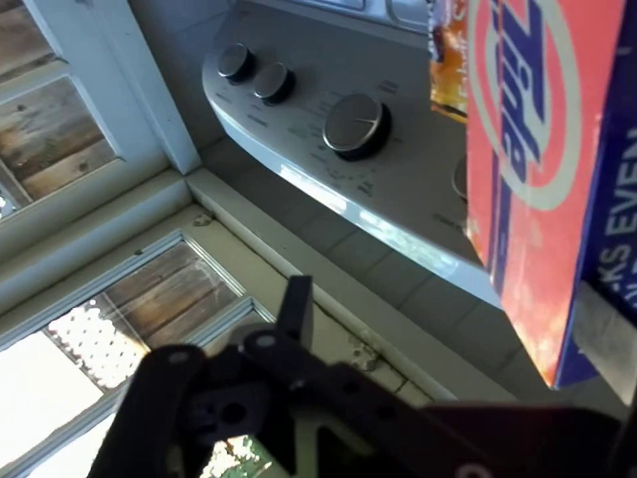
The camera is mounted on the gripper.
How far off is point (406, 143) from whoever took this picture? about 44.8 centimeters
Point (314, 89) is it farther from camera than point (39, 267)? no
Please tell me whether point (28, 336) or point (388, 345) is farther from the camera. point (28, 336)
